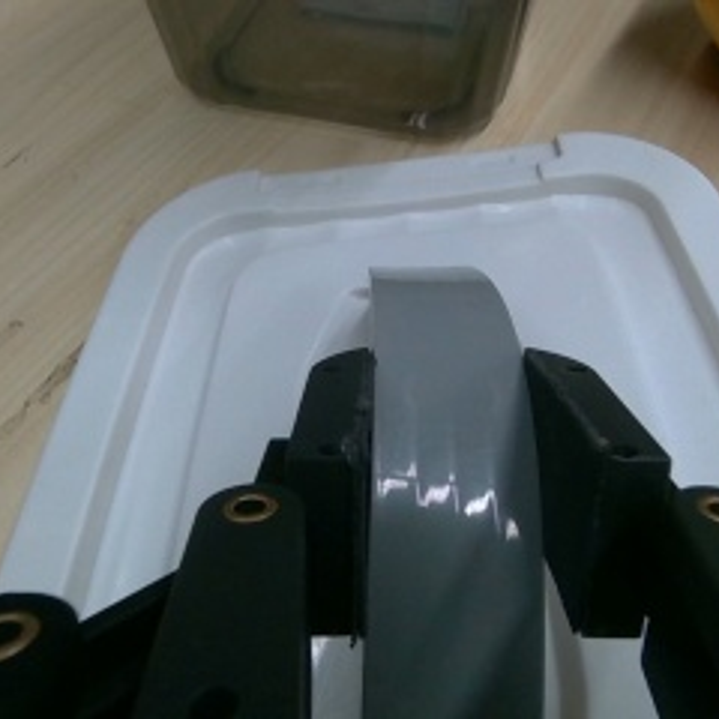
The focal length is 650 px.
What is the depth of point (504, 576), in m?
0.09
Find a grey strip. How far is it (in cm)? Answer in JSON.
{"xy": [453, 654], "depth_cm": 8.2}
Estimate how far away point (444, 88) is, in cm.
21.5
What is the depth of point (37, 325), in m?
0.19
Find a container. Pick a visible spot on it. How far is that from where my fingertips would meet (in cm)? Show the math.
Where the fingertips would meet: at (447, 371), depth ≈ 11.2 cm
Container: at (396, 67), depth ≈ 21.2 cm
Ahead = object depth - fingertip depth = 21.2 - 11.2 = 10.0 cm
Right of the fingertips ≈ -0.7 cm
Down from the fingertips ≈ -9.8 cm
Distance = sqrt(ahead^2 + right^2 + down^2) = sqrt(10.0^2 + (-0.7)^2 + (-9.8)^2) = 14.0 cm
